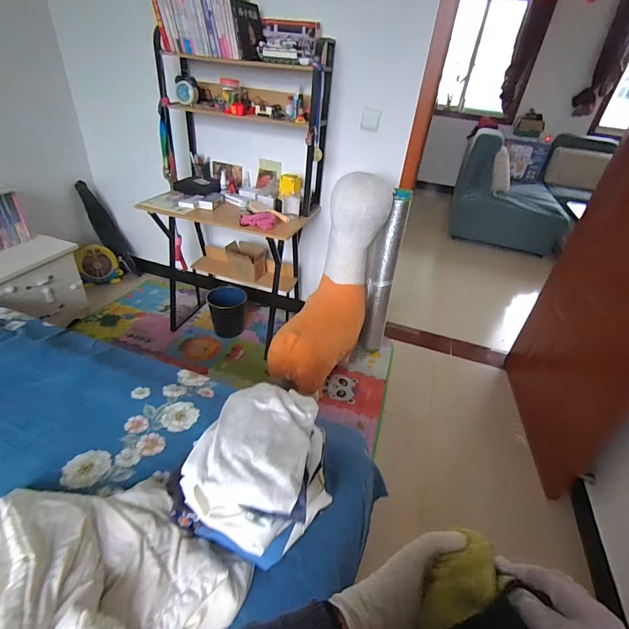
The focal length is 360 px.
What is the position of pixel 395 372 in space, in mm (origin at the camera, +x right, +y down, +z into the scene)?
(459, 329, 2037)

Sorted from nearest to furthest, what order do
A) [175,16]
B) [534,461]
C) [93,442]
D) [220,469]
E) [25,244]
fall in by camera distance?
1. [220,469]
2. [93,442]
3. [175,16]
4. [534,461]
5. [25,244]

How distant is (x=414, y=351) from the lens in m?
2.139

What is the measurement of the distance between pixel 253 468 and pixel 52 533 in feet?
1.382

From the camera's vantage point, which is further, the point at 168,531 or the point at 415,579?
the point at 168,531

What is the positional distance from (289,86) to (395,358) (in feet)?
4.837

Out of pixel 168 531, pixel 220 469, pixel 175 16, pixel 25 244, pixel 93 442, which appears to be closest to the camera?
pixel 220 469

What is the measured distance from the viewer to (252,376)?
78.21 inches

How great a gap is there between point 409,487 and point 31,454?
4.158 feet

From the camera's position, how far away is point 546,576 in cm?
33.3

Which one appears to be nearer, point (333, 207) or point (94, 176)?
point (333, 207)

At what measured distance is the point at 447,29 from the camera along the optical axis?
4.476 ft

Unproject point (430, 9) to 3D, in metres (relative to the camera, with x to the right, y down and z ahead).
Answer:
(0.431, -1.131, 1.331)

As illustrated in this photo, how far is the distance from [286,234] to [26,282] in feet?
3.986

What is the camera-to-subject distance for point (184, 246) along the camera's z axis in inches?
83.20

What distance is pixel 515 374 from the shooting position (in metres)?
1.894

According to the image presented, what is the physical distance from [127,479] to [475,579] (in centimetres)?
85.8

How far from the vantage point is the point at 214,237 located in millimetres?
2061

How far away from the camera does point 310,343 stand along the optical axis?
1.573 m

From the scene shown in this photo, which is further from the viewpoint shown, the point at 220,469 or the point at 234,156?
the point at 234,156

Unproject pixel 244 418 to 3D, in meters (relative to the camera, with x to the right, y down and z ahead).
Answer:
(-0.156, 0.231, 0.799)

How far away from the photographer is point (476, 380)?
78.74 inches

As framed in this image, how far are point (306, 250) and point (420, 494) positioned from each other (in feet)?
4.359
